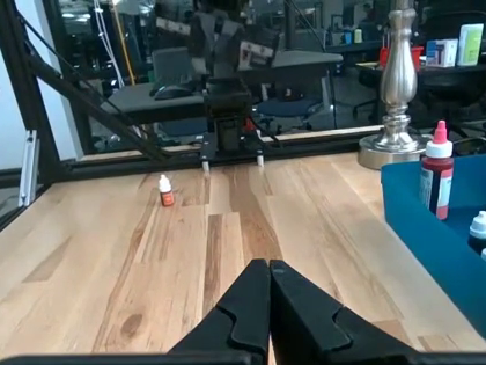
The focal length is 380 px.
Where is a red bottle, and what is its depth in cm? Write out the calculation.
Pixel: (435, 177)
Endpoints: (422, 168), (453, 171)
Size in the image = √((453 − 422)² + (171 − 168)²) = 31 px
True size ≈ 3.4 cm
Depth = focal length × true size / size in the image = 380 × 3.4 / 31 = 41.7 cm
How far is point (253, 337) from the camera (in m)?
0.063
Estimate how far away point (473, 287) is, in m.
0.293
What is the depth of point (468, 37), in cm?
242.9
